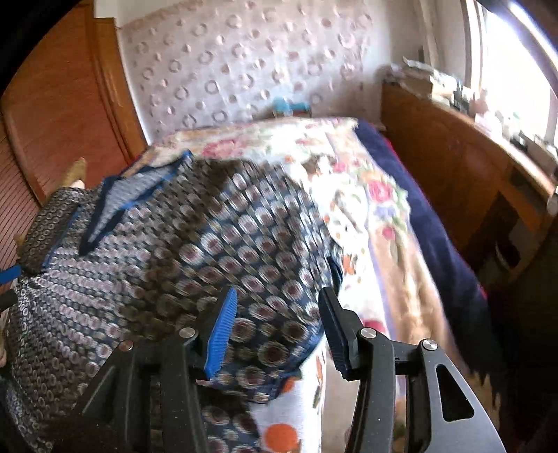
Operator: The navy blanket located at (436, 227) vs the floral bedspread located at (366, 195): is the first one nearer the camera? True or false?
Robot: true
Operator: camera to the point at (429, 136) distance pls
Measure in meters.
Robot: roughly 1.030 meters
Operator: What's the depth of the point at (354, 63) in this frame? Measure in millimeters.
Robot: roughly 1341 millimeters
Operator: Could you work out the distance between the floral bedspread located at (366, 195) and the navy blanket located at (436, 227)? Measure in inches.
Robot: roughly 10.0 inches
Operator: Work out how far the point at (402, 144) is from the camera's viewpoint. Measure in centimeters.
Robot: roughly 138.4 centimeters
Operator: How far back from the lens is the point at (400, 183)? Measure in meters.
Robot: roughly 0.724 meters
